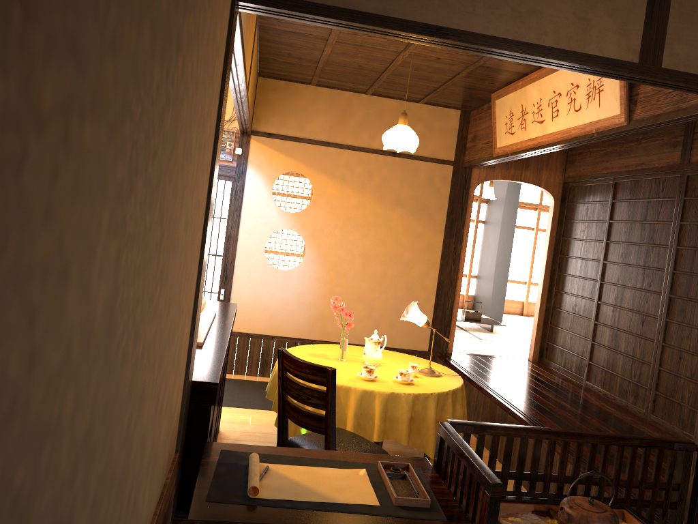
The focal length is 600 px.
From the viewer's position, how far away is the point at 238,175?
610 centimetres

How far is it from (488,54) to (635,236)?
347cm

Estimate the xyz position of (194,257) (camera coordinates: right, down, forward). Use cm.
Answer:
(-52, 4, 202)

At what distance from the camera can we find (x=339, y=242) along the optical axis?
6292 mm

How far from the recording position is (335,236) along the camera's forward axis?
628 cm

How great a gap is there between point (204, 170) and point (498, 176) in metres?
5.01

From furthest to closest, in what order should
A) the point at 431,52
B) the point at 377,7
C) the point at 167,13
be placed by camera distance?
the point at 431,52 > the point at 377,7 > the point at 167,13

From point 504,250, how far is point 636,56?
7.56 meters

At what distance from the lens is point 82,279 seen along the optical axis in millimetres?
706

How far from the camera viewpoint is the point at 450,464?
2.25 meters

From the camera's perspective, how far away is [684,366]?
4512mm

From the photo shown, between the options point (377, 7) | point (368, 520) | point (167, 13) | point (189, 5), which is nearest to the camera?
point (167, 13)

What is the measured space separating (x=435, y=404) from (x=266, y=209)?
3.07 meters

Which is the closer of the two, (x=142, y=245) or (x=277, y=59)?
(x=142, y=245)

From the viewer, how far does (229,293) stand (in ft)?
20.2

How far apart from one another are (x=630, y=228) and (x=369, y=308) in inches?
104

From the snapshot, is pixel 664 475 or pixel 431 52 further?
pixel 431 52

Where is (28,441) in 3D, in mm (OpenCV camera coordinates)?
(-312, 192, 589)

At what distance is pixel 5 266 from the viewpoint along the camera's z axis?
18.9 inches

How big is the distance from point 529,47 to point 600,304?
153 inches

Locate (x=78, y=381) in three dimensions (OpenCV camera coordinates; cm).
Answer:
(-33, 17, 74)

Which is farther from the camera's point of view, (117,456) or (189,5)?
(189,5)

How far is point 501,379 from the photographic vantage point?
5613 mm
